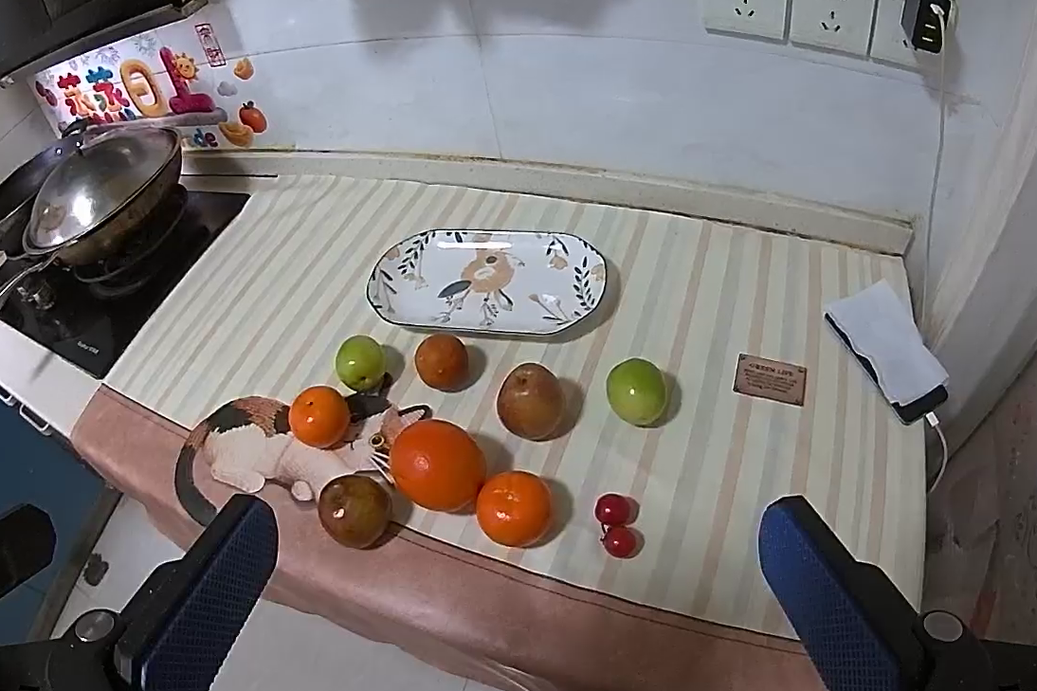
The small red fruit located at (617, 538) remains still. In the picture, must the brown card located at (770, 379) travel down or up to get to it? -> Down
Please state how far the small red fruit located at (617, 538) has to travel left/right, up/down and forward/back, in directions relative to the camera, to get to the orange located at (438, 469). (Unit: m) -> 0.147 meters left / 0.056 meters up / 0.017 meters forward
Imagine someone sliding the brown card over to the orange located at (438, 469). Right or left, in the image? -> Left
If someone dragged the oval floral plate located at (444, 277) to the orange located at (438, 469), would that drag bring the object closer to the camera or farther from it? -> Closer
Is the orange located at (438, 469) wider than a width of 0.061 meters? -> Yes
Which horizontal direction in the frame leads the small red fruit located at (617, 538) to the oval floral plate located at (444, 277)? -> Left
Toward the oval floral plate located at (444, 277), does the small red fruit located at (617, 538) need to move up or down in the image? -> Up
